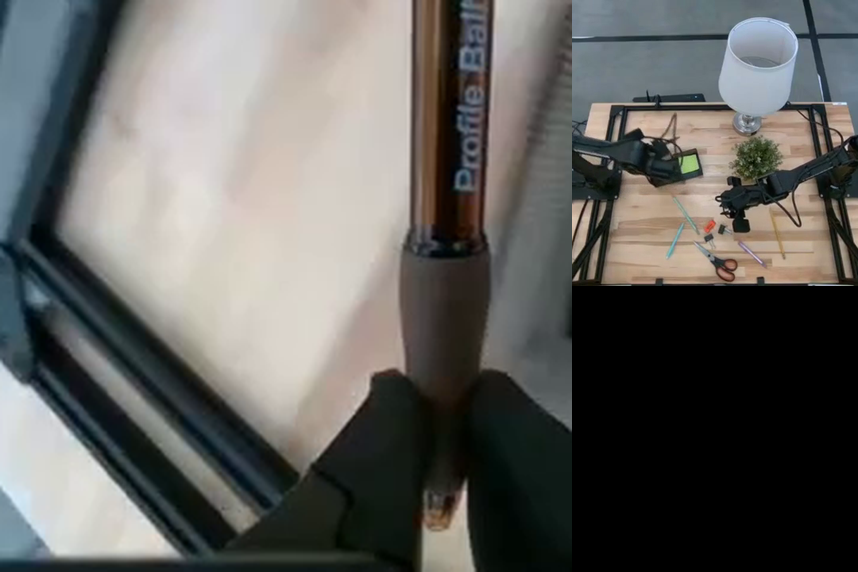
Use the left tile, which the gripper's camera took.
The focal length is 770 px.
1. Depth of the point at [194, 227] from the viewer? Reply in plain English.
From the viewpoint of this photo, the point at [194, 227] is 38.9 centimetres away.
2. Which is farther out, the brown pen near [451, 70] or the point at [79, 439]? Reply in plain English.
Between the brown pen near [451, 70] and the point at [79, 439], the one lying at greater depth is the point at [79, 439].
3. the depth at the point at [263, 435]? Reply in plain English.
The depth of the point at [263, 435] is 37.5 centimetres.
